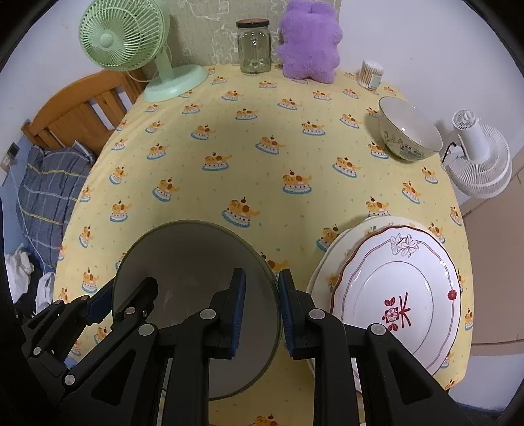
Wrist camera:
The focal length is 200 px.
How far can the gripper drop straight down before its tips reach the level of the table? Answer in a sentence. I'd estimate 0.082 meters.
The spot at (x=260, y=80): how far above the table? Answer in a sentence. It's 0.000 meters up.
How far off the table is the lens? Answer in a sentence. The camera is at 0.215 meters.
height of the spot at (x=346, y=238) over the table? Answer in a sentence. It's 0.041 meters up.
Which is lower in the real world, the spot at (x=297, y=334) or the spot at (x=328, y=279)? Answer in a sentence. It's the spot at (x=328, y=279).
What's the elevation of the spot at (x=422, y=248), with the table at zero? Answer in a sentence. It's 0.045 meters up.
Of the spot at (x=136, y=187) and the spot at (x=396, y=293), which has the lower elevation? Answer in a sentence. The spot at (x=136, y=187) is lower.
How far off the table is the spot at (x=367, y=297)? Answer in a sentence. Its height is 0.028 meters.
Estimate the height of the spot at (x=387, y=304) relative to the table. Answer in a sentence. It's 0.026 meters up.
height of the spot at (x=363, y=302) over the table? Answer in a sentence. It's 0.028 meters up.
